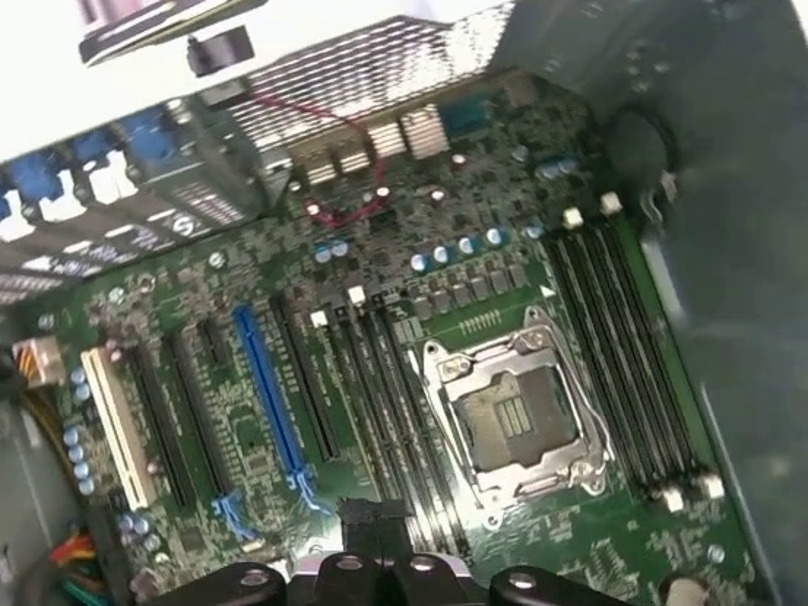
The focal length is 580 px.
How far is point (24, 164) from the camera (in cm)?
18.8
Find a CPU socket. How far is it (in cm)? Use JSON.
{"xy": [519, 422], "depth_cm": 29.7}
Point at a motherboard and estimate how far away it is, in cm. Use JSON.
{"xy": [436, 335], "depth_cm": 30.3}
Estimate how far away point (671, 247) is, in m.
0.279
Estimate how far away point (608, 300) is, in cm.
29.6
